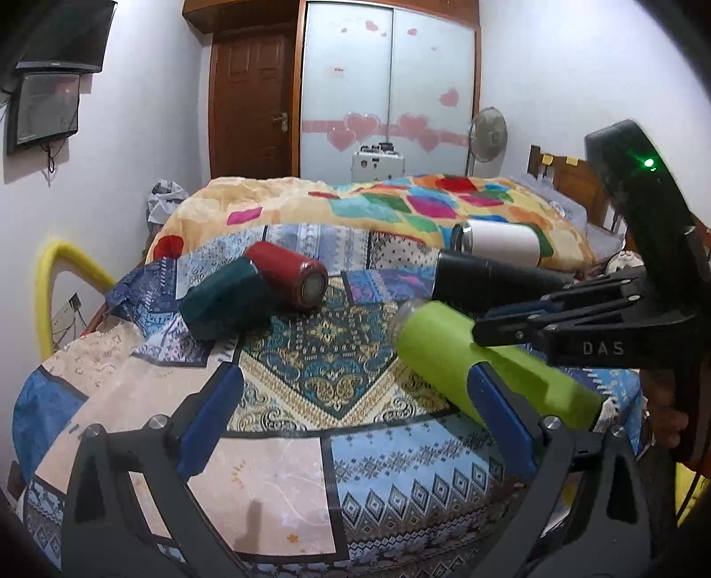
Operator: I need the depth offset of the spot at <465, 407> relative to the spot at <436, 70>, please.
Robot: approximately -59 inches
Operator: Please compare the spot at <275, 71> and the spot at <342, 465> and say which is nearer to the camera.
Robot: the spot at <342, 465>
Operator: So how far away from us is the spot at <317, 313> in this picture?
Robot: approximately 12 inches
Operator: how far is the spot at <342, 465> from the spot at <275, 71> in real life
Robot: approximately 115 inches
